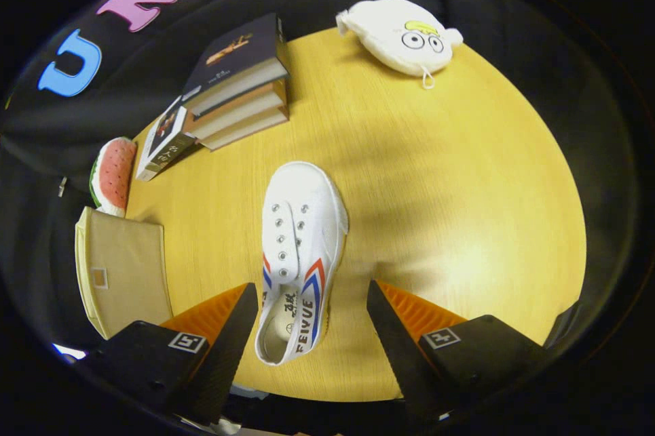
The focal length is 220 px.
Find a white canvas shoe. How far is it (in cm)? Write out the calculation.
Location: (305, 224)
Endpoints: (263, 262), (336, 266)
Size in the image = √((336 − 263)² + (266 − 262)²) = 73 px
Actual size ≈ 7.4 cm
Distance from the camera = focal length × actual size / size in the image = 220 × 7.4 / 73 = 22.3 cm
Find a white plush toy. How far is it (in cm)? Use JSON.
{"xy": [408, 45], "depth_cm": 20.1}
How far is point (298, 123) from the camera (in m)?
0.314
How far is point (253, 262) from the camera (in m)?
0.285
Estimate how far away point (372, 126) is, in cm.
26.5
